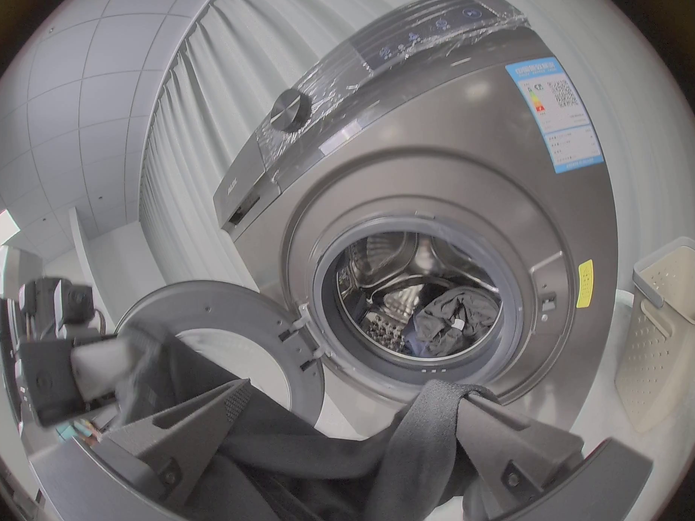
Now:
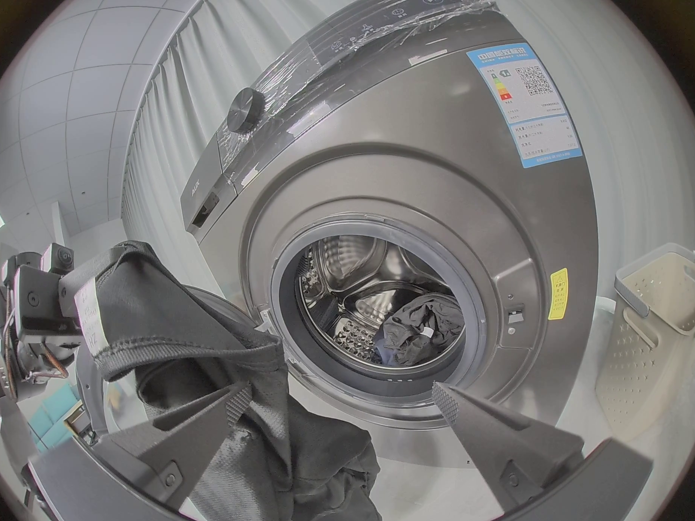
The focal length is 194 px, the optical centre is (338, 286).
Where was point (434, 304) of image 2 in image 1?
[465, 297]
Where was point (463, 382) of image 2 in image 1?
[496, 369]
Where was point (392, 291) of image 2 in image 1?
[420, 286]
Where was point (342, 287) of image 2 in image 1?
[370, 282]
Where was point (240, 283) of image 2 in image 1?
[280, 279]
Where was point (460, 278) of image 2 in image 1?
[501, 269]
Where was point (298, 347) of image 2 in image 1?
[337, 340]
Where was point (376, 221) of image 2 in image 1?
[426, 218]
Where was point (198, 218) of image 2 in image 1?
[234, 216]
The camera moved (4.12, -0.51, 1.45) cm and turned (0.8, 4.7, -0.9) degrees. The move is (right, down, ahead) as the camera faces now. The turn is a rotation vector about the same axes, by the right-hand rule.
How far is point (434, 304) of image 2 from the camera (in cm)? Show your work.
In image 1: (465, 297)
Lens distortion: too large to triangulate
Depth by eye ~ 38.9 cm
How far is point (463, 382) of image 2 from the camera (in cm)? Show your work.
In image 1: (496, 369)
Lens distortion: too large to triangulate
Depth by eye ~ 22.0 cm
